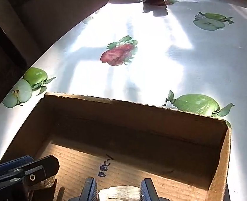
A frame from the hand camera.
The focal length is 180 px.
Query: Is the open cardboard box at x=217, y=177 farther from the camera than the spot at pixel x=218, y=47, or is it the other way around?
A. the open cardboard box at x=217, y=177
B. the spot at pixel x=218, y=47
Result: B
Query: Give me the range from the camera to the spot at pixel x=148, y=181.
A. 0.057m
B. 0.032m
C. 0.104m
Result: C
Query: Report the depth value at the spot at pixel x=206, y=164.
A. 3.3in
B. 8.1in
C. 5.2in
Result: C
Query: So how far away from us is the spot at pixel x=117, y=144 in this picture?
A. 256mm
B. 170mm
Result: B
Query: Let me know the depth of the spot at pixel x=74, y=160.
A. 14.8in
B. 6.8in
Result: B
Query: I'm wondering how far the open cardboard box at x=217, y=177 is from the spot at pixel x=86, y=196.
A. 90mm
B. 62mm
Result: A
